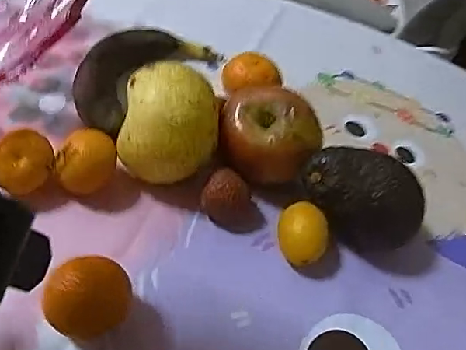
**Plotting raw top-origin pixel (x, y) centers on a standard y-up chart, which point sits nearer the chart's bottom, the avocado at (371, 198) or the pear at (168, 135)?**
The pear

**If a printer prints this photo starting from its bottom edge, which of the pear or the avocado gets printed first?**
The avocado

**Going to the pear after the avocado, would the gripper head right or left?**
Left

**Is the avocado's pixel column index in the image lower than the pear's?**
No

